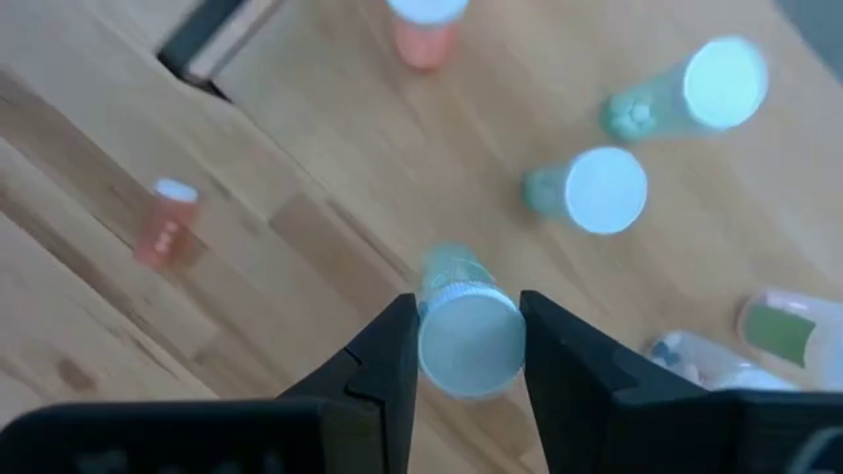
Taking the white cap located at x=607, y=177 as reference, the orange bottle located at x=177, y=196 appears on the left side in the photo.
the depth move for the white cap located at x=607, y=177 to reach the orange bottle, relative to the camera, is farther
